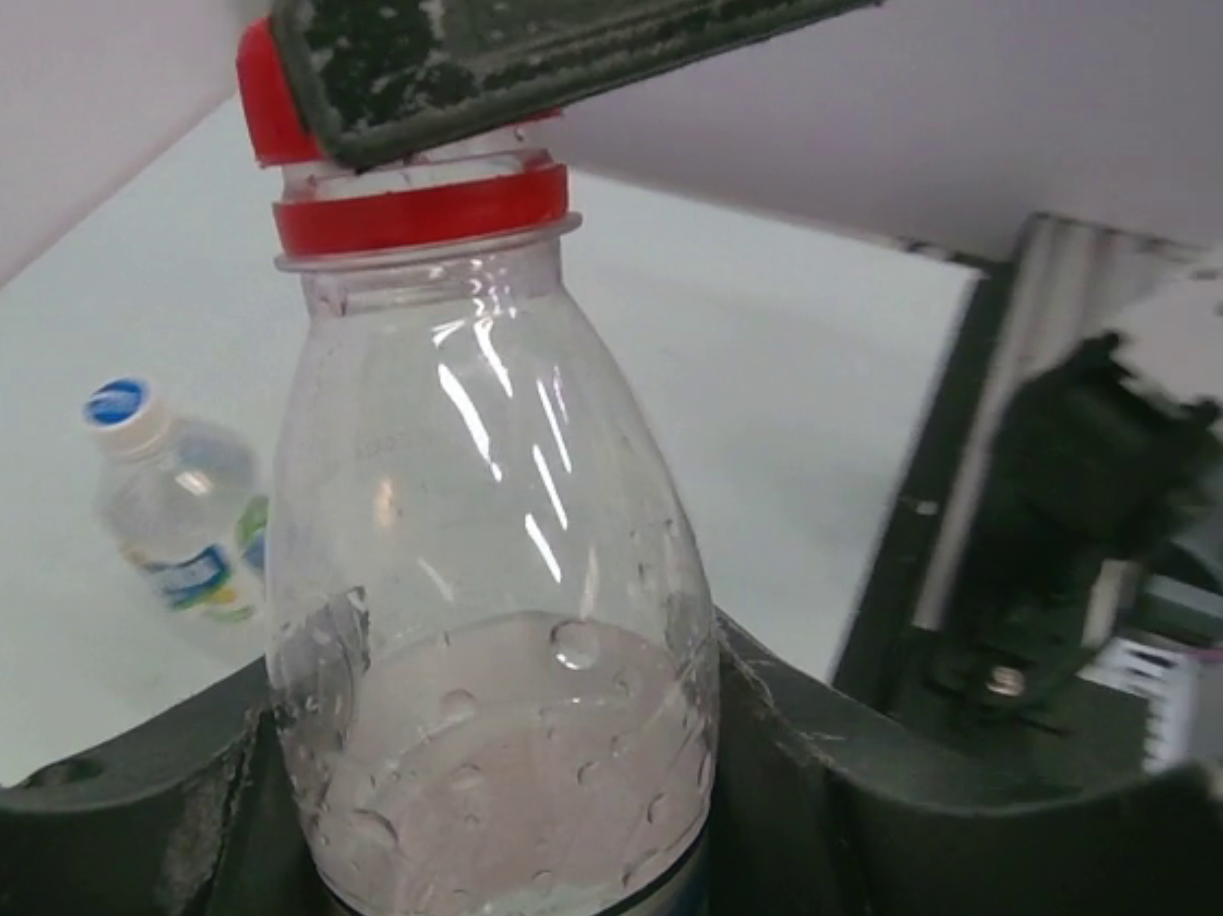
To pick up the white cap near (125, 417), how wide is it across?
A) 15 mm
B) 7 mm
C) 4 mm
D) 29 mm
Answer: D
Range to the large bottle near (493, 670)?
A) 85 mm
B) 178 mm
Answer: A
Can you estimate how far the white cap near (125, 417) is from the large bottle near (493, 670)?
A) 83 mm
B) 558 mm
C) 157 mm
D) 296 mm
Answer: D
